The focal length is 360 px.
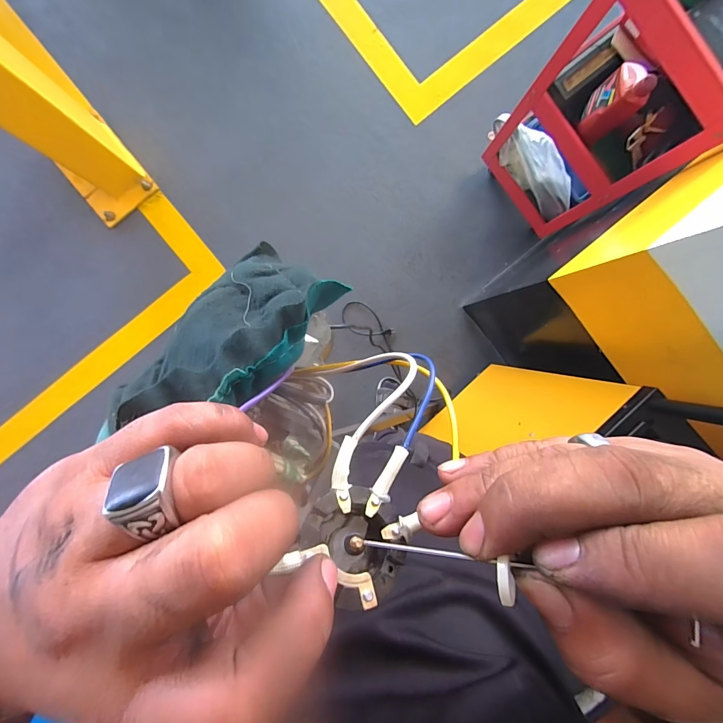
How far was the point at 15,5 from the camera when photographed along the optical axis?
1210 millimetres

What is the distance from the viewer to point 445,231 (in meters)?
1.298

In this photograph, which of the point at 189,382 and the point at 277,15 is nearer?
the point at 189,382

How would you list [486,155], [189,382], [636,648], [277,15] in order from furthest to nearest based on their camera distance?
[277,15] → [486,155] → [189,382] → [636,648]

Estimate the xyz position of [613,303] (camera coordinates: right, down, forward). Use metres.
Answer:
(0.433, -0.099, 0.621)

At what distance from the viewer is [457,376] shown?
1344mm

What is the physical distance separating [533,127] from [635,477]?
1.296 meters

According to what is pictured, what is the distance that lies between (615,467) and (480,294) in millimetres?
1283

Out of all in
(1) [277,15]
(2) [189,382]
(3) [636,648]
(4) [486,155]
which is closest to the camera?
(3) [636,648]

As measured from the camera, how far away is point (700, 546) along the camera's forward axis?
3.04 inches

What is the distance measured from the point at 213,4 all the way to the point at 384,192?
34.73 inches

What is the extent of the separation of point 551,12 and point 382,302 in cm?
110.9

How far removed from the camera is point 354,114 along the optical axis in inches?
51.19

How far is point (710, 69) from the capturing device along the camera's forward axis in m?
0.581

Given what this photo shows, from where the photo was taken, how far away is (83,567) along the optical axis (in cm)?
9.2

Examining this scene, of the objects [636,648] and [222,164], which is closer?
[636,648]

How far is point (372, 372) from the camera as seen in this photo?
4.380ft

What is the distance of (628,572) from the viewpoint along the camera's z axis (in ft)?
0.276

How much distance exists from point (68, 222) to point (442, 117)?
58.62 inches

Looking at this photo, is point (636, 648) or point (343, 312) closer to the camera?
point (636, 648)

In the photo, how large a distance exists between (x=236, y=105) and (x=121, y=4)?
0.475 metres

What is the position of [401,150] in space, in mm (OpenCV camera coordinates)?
(143, -753, 1295)

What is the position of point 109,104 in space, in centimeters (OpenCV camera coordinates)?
(-87.6, -89.4, 126.1)
